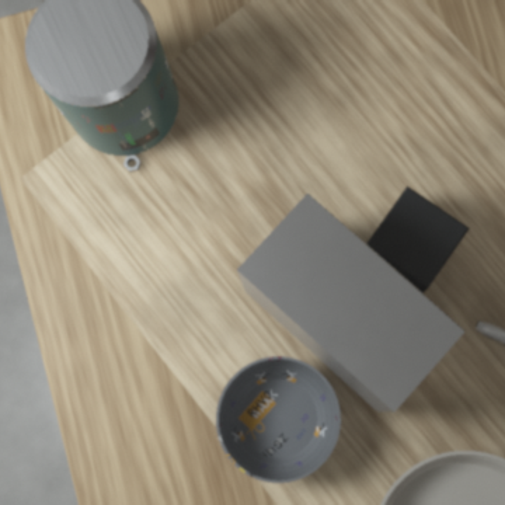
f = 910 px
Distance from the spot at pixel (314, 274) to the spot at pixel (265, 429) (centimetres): 13 cm
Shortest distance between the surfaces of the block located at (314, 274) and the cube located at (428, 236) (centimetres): 1 cm
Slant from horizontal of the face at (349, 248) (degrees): 0 deg
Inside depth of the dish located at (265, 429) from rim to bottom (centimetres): 3 cm
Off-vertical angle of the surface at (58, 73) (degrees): 90 deg
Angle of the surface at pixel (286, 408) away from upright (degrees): 90 deg
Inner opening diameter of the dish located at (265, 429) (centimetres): 7 cm
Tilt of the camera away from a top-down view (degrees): 10 deg
